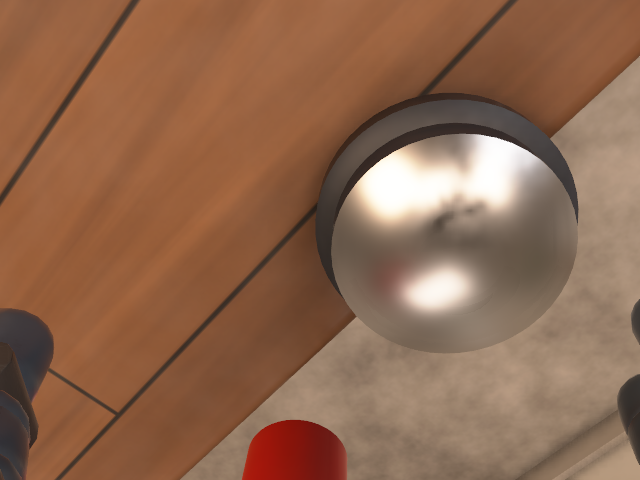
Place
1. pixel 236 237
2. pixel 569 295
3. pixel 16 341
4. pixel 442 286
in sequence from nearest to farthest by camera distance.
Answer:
pixel 16 341 → pixel 442 286 → pixel 236 237 → pixel 569 295

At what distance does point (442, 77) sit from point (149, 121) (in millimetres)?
113

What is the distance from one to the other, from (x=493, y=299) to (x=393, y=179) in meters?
0.054

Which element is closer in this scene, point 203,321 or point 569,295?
point 203,321

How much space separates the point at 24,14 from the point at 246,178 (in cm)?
9.9

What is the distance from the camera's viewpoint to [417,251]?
7.68 inches

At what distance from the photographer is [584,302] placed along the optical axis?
3.967 ft

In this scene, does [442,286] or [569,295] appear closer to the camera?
[442,286]

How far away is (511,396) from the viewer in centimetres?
131.8

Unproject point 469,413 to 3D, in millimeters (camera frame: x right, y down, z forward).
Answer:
(342, 396, 1344)

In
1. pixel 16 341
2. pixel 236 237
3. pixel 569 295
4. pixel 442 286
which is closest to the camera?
pixel 16 341

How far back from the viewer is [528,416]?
1.339 meters

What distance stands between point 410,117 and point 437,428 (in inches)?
50.33

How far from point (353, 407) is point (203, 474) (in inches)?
17.06

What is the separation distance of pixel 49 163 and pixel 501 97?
179mm

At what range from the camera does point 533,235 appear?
19.5cm

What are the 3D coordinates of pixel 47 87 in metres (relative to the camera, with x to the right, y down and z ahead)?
(-0.104, -0.058, 0.225)

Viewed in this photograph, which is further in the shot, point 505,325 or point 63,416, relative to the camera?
point 63,416

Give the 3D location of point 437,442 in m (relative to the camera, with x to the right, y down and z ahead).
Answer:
(0.277, 0.477, 1.385)

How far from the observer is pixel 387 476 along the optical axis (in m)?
1.438

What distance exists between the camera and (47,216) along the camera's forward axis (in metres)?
0.248

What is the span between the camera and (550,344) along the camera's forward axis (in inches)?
49.44

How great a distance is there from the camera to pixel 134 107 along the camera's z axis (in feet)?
0.743
